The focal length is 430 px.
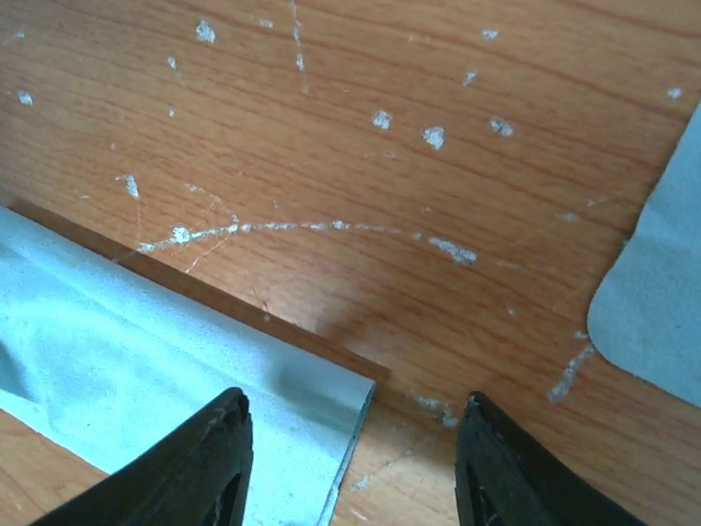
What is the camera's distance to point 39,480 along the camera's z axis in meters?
0.151

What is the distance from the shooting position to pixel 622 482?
0.088m

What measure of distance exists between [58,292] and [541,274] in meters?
0.136

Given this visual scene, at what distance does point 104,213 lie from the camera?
0.126 m

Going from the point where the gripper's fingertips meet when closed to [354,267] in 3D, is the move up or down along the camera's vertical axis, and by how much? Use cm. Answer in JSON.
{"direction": "up", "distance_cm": 3.1}

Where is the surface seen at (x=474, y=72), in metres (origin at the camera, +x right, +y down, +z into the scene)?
(0.026, -0.039, 0.087)

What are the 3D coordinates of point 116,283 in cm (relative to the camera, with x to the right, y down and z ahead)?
(-6.7, 0.6, 12.3)

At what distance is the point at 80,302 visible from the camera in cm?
12.8

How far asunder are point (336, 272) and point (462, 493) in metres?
0.057

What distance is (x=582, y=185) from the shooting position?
8.4cm

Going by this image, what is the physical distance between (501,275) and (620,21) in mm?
52

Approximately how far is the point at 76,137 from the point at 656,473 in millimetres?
168

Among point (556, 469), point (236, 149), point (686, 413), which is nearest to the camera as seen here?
point (556, 469)

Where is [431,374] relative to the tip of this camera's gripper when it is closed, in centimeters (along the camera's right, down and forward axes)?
(1.7, -0.7, 0.3)

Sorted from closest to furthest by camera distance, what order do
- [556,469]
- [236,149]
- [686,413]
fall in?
1. [556,469]
2. [686,413]
3. [236,149]

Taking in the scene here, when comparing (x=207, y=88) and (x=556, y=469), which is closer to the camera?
(x=556, y=469)

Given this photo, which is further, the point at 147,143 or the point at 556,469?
the point at 147,143

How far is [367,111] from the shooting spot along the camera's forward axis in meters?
0.096

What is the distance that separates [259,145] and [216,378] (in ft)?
0.207

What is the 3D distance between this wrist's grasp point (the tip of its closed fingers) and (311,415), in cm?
1.7

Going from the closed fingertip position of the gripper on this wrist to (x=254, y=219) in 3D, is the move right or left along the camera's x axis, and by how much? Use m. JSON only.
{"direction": "left", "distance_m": 0.026}

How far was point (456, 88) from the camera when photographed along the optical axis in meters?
0.089

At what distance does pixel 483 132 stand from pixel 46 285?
5.29 inches

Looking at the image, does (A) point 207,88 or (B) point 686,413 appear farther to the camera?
(A) point 207,88

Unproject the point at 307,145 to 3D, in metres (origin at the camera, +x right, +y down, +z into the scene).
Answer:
(-0.010, -0.027, 0.102)

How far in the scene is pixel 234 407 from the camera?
3.49 inches

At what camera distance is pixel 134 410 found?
13.0 cm
